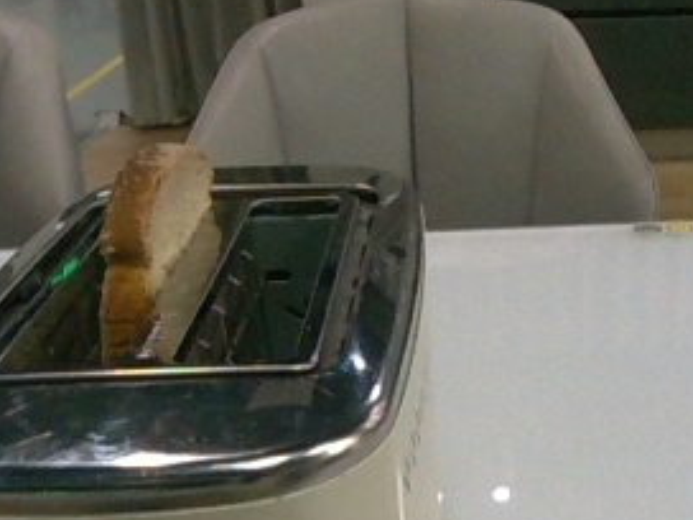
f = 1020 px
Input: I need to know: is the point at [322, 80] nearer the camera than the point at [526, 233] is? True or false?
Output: false
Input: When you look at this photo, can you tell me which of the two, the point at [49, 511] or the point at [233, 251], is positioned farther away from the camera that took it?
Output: point at [233, 251]
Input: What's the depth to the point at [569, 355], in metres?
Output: 0.677
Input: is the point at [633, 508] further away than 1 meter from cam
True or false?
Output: false
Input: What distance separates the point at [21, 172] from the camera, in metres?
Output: 1.068
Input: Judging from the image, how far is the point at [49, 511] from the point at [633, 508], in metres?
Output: 0.351
